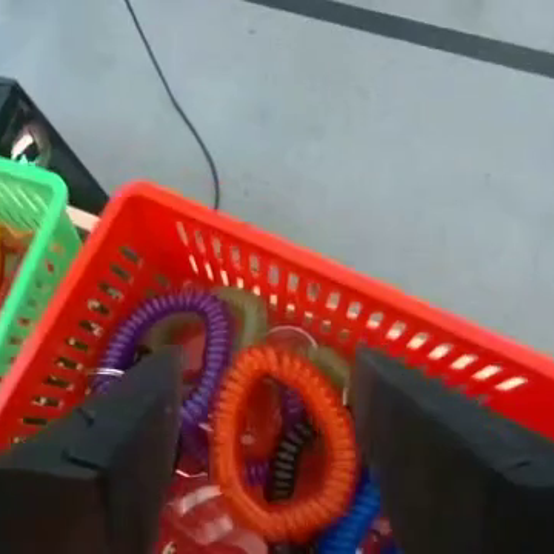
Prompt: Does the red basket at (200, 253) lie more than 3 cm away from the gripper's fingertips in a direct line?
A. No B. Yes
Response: B

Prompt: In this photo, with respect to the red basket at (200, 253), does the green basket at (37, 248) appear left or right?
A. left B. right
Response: A

